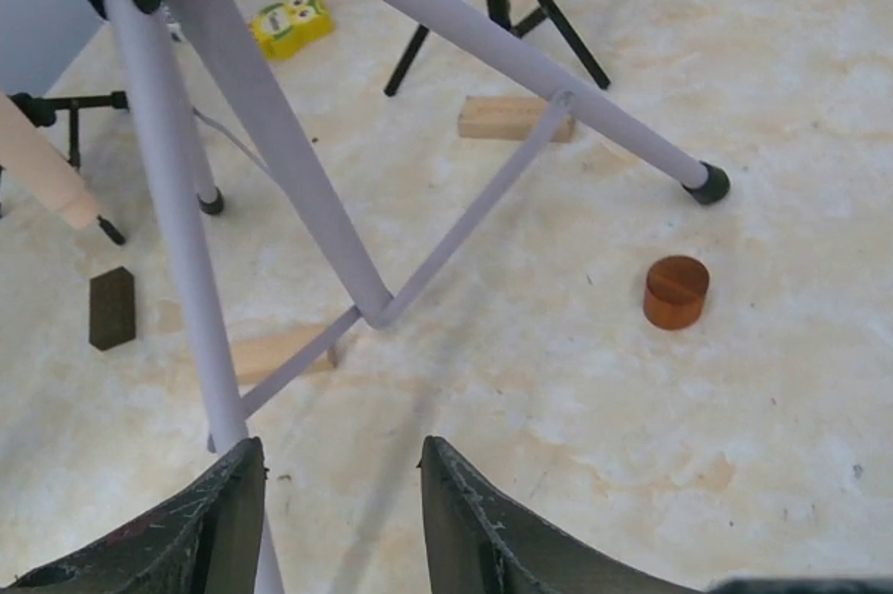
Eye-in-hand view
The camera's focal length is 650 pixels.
**Question:** After a vertical cut through the gripper's center, which piece, left or right, should I keep to get rid of the small brown cylinder @ column 676, row 282?
**Answer:** left

**Question:** Were the small brown cylinder @ column 676, row 282 moved across to the gripper's other side, would it appear right of the gripper in the image?
**Answer:** no

**Question:** Which side, left or right, should the arm veer to avoid clipping the stand @ column 217, row 33?
**Answer:** right

**Question:** Suppose the arm on whichever side of the frame is closer handles the stand @ column 217, row 33. Is that the left-side arm?
**Answer:** yes

